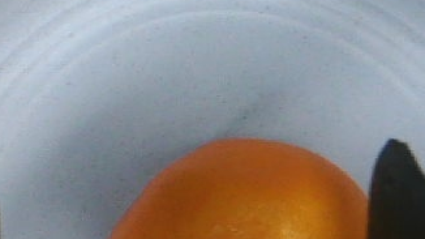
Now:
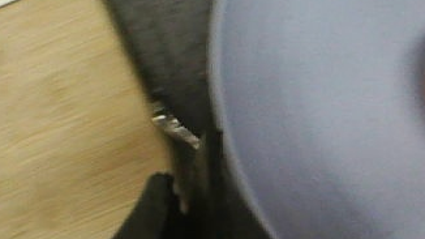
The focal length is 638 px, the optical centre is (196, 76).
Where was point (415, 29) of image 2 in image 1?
[127, 190]
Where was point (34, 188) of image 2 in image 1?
out of view
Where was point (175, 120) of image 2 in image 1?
out of view
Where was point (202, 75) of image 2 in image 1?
out of view
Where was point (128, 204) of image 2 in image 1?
out of view
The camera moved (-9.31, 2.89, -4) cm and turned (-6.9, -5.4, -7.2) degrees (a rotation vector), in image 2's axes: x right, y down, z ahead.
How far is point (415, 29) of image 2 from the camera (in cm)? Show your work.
Same point in image 1: (127, 190)
Lens distortion: small
With the camera's turn undone = (127, 190) rotated by (6.9, 5.4, 7.2) degrees = (179, 106)
Parallax in x = 179 - 415 = -236 px
Pixels from centre = 179 - 196 = -17 px
Depth = (focal length · move right - pixels from centre · move ahead) / parallax = (638 · (-9.31) - (-17) · (-4)) / (-236) = (-5939.78 - 68) / (-236) = -6007.78 / (-236) = 25.5 cm
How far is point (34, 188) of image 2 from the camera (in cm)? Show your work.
Same point in image 1: out of view, so can't triangulate
Depth ≈ 24.2 cm
